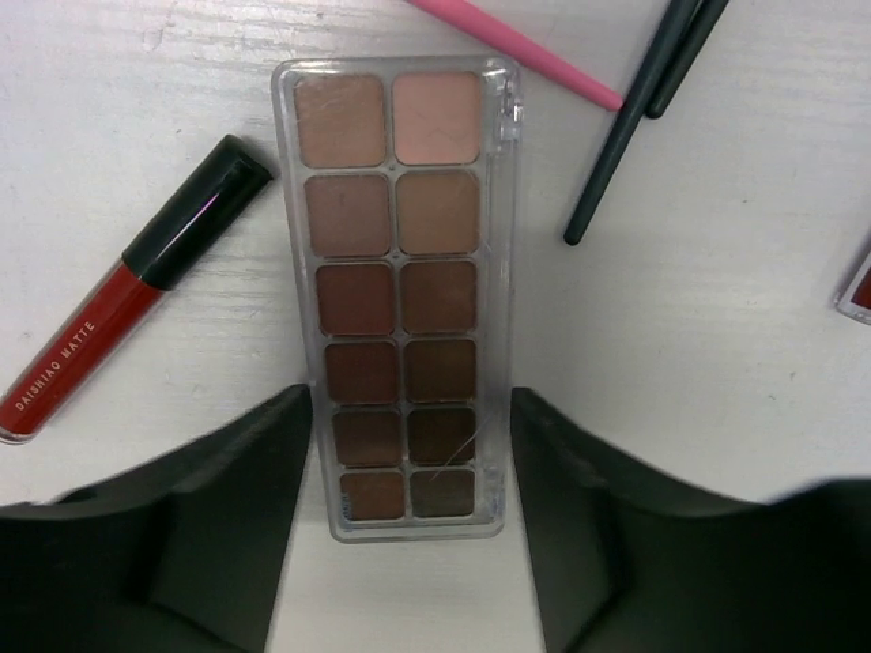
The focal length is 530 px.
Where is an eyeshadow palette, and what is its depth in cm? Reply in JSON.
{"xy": [398, 148], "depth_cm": 12.0}
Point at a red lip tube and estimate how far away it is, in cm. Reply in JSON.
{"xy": [227, 180], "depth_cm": 11.4}
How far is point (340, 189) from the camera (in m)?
0.123
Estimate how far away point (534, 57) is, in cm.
11.4
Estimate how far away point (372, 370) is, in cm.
14.0
